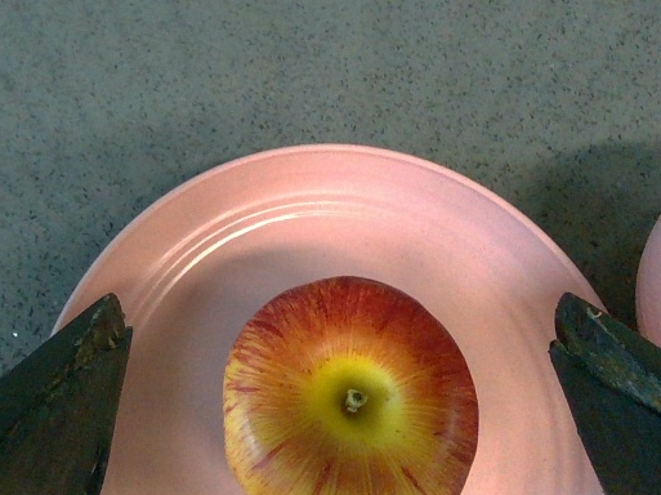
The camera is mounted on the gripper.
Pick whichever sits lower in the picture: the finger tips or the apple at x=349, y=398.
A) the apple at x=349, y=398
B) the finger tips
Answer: A
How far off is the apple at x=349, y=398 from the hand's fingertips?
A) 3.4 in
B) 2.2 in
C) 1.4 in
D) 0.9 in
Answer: C
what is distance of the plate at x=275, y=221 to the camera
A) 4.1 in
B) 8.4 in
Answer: B
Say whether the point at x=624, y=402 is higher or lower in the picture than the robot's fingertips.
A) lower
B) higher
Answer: A
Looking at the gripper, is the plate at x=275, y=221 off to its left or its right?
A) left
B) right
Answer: A
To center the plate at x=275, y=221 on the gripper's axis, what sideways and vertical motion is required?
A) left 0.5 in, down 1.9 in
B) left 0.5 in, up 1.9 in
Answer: A
